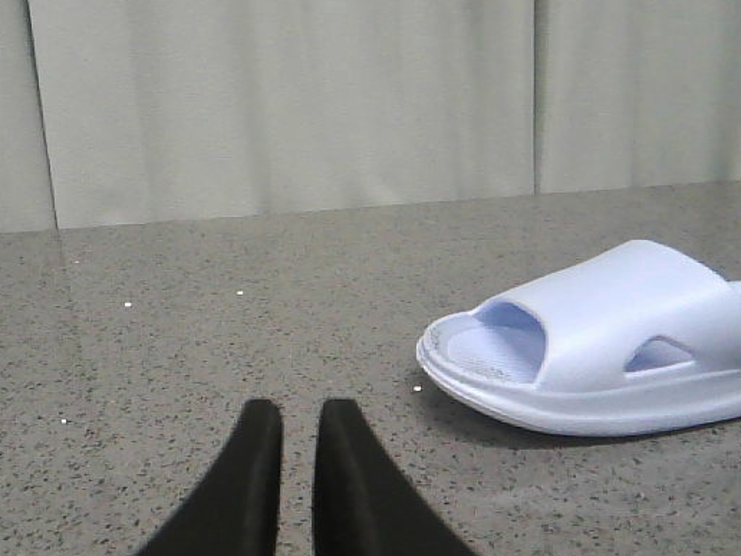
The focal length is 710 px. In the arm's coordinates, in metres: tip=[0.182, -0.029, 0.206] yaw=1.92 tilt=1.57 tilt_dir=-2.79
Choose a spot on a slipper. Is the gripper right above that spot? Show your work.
Slipper: pixel (626, 342)
Spot straight below the gripper: below the image
Error right in the image: about 0.130 m
Error up in the image: about 0.159 m
Image right, in the arm's axes = (cos(yaw), sin(yaw)) = (cos(1.92), sin(1.92)) = (-0.342, 0.940)
Image up, in the arm's axes = (-sin(yaw), cos(yaw)) = (-0.940, -0.342)
Move = error right * image right + error up * image up = 0.130 * (-0.342, 0.940) + 0.159 * (-0.940, -0.342) = (-0.194, 0.068) m
Goal = tip + move = (0.182, -0.029) + (-0.194, 0.068) = (-0.012, 0.039) m
Length of the move = sqrt((-0.194)^2 + 0.068^2) = 0.206 m
Lined up (within 0.02 m)? 0.206 >= 0.02, so no
